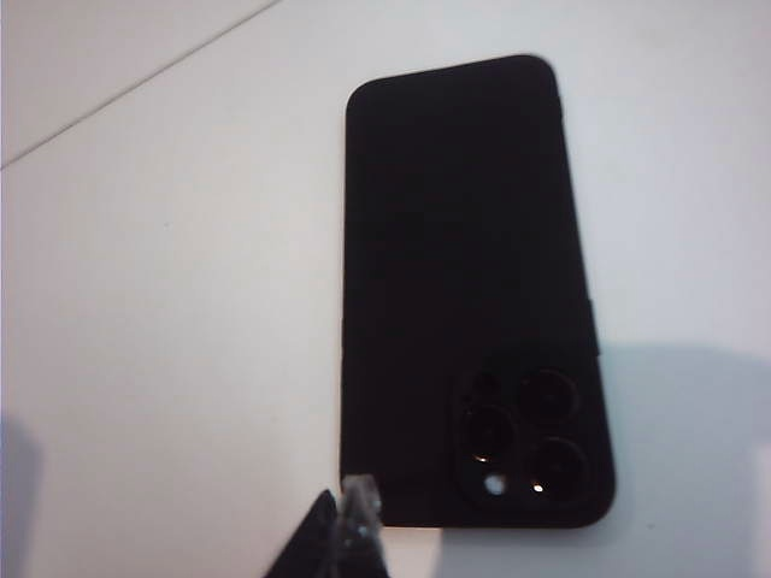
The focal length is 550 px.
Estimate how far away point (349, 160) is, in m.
0.209
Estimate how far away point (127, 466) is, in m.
0.197
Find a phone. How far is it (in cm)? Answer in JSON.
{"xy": [475, 422], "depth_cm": 16.1}
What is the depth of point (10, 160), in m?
0.270
